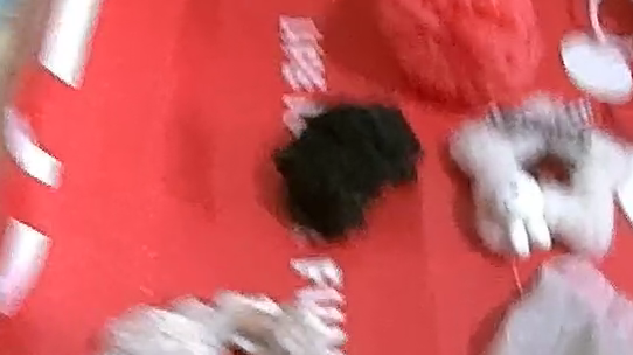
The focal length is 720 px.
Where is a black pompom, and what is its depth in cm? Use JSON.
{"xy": [348, 153], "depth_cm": 20.7}
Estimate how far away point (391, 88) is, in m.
0.258
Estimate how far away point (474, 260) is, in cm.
21.9
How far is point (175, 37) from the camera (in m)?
0.238
